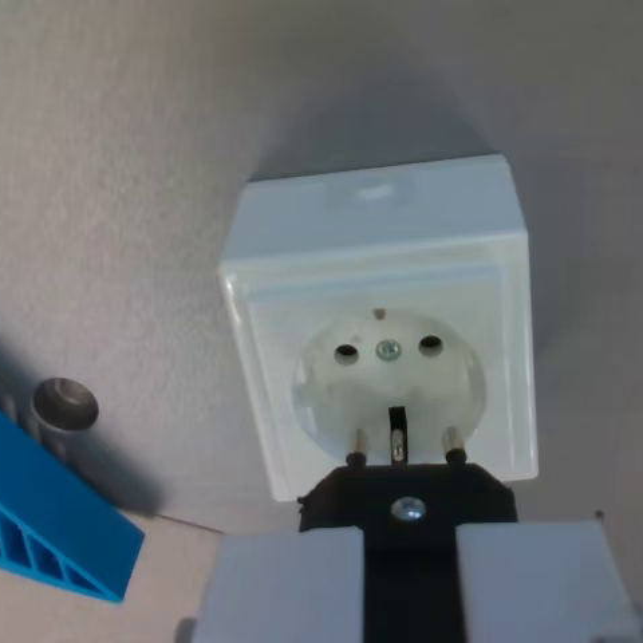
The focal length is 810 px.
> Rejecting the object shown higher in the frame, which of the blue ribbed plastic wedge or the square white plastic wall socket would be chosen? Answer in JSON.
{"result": "the blue ribbed plastic wedge"}
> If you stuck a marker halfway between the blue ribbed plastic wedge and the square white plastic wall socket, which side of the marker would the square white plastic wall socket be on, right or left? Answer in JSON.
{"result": "right"}
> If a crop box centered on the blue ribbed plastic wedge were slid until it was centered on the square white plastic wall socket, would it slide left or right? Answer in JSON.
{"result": "right"}
